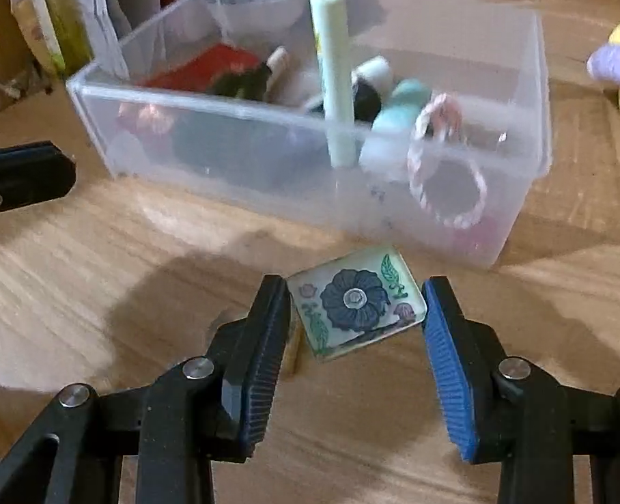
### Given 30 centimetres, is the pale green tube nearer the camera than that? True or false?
True.

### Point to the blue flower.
x=356, y=302

